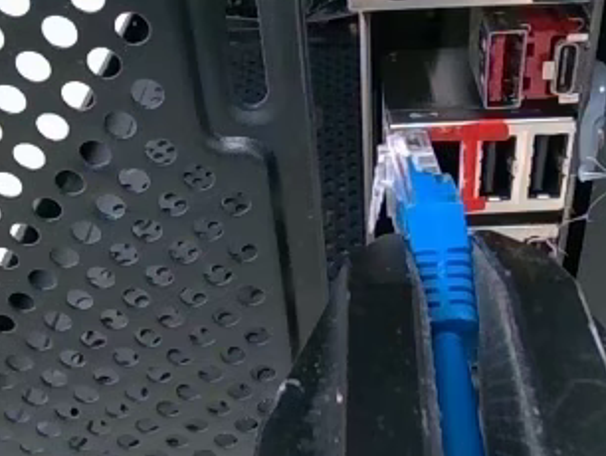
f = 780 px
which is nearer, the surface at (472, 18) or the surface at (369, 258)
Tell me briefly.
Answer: That's the surface at (369, 258).
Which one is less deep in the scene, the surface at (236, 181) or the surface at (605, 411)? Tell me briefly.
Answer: The surface at (605, 411) is in front.
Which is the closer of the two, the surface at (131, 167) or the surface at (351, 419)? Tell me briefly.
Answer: The closer one is the surface at (351, 419).
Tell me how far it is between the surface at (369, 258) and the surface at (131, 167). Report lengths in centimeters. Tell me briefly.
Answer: They're about 6.2 cm apart.
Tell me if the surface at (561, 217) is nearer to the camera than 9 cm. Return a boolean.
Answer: false
